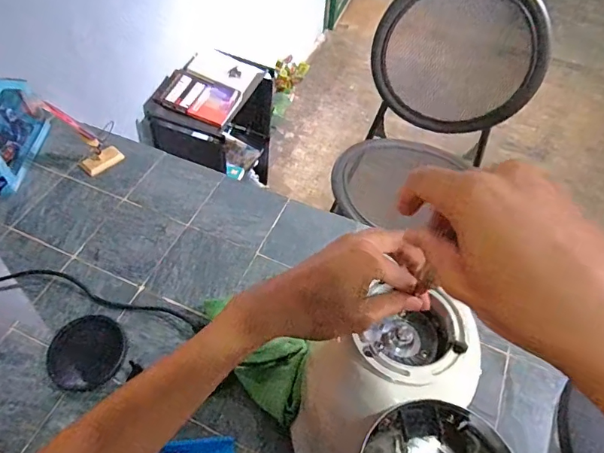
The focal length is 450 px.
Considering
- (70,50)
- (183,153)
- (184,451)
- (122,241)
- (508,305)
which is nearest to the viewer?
(508,305)

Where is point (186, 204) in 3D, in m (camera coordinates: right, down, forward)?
(-0.234, -0.045, 0.901)

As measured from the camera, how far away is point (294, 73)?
263.9 centimetres

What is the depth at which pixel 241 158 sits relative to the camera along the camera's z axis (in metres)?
1.830

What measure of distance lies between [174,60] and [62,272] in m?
1.325

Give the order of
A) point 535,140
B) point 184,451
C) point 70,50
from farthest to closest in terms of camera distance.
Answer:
point 535,140
point 70,50
point 184,451

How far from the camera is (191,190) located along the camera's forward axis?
0.925 m

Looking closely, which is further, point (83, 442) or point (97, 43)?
point (97, 43)

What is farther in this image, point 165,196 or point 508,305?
point 165,196

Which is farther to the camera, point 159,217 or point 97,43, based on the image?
point 97,43

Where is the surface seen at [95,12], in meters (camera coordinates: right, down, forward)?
(-0.596, -0.617, 1.269)

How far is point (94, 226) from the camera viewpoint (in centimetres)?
86.0

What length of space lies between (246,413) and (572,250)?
0.558 meters

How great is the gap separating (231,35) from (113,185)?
5.259 feet

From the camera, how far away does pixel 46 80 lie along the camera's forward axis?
1.180m

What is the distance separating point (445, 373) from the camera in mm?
378

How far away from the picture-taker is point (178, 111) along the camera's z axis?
1.453m

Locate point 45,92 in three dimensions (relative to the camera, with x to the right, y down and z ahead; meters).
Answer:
(-0.694, -0.361, 1.185)

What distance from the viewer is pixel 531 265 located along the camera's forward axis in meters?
0.216

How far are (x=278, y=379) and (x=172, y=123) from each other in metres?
1.061

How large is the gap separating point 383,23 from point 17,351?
1097mm

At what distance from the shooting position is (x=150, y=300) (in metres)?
0.776

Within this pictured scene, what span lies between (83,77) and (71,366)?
3.071 ft
